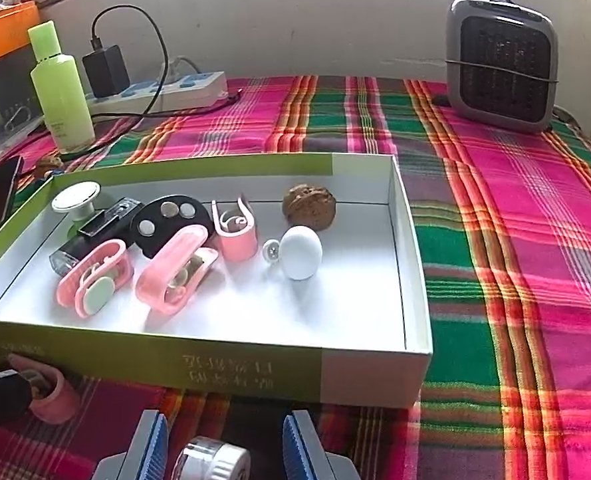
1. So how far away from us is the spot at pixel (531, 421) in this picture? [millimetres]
Roughly 137 mm.
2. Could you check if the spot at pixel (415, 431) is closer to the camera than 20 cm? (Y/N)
Y
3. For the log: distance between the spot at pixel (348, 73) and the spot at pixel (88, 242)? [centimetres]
I get 50.7 cm.
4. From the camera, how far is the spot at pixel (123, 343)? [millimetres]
Approximately 139 mm.
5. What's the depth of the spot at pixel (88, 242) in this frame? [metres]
Around 0.213 m.
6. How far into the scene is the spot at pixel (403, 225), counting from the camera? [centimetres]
20.4 cm, roughly.
